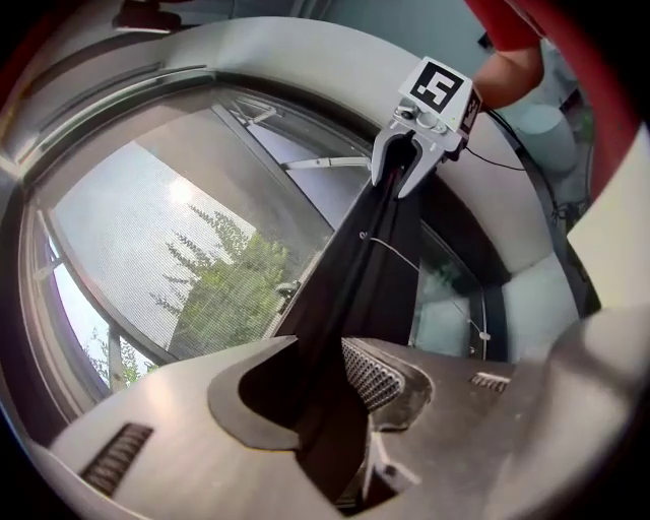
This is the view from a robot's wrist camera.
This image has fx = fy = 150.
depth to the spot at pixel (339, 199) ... 55.6 centimeters
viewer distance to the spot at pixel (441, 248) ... 51.5 centimeters
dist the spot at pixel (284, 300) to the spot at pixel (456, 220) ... 64.2 centimeters
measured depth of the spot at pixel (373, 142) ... 33.3 centimeters
